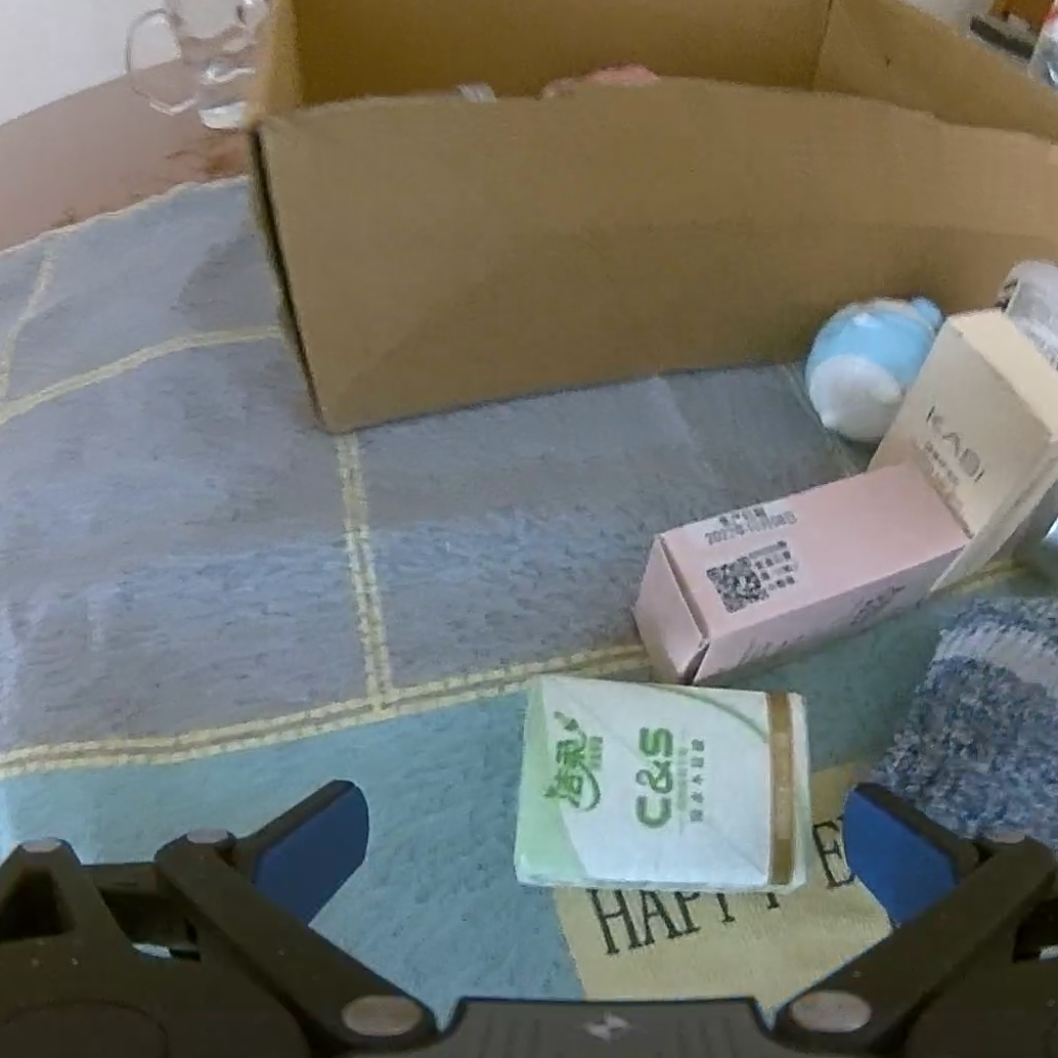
1. Suppose the green-white tissue pack leans over sideways onto the blue-white plush. Which side of the green-white tissue pack should be propped, left or right, camera's view?
right
2. If this photo were rotated 360 degrees, which side would the blue knitted sock roll be on, left or right?
right
3. To move the pink carton at column 793, row 583 away from the middle of the image, do I slide it left or right?
right
4. To bring the pink carton at column 793, row 583 to the middle of the view, should the viewport pan right or left?
right
5. Suppose you tipped the photo onto its side so its top edge faced right. Which of the blue knitted sock roll or the blue-white plush would sit nearer the left edge?
the blue knitted sock roll
6. Trimming a strip off just one side edge, which side, right or left, would you crop to cut out the green-white tissue pack but keep the blue knitted sock roll?
left
